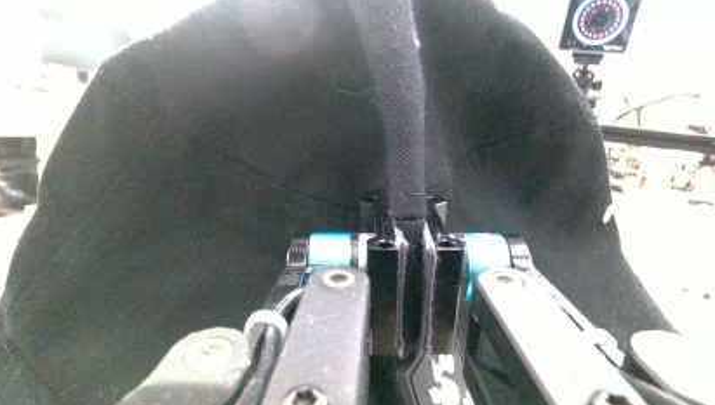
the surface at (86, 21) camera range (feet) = 9
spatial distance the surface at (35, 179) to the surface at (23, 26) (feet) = 4
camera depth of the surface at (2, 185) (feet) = 7
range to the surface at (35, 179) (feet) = 8
